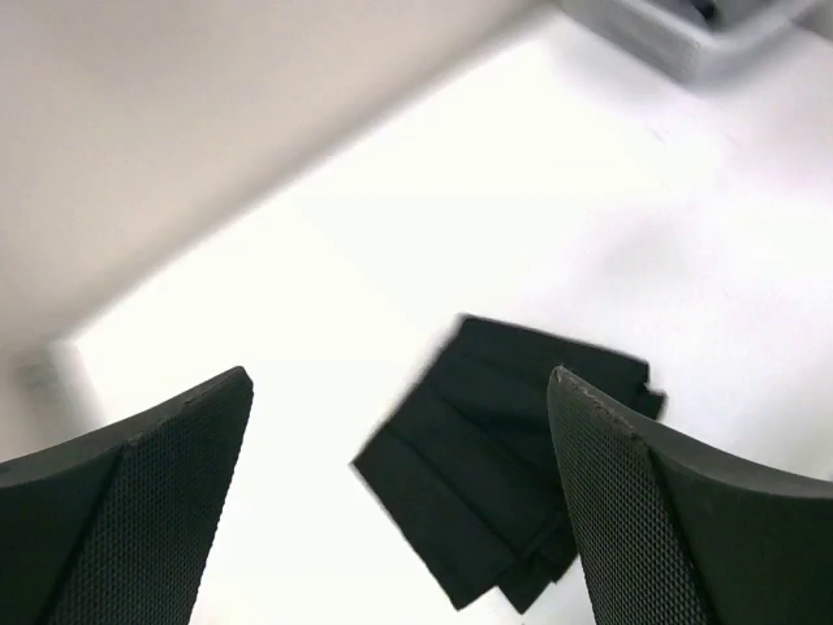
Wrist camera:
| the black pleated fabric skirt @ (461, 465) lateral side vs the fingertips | right |
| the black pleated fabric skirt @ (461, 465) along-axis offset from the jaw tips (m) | 0.131 |
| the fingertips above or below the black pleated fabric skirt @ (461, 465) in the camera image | above |
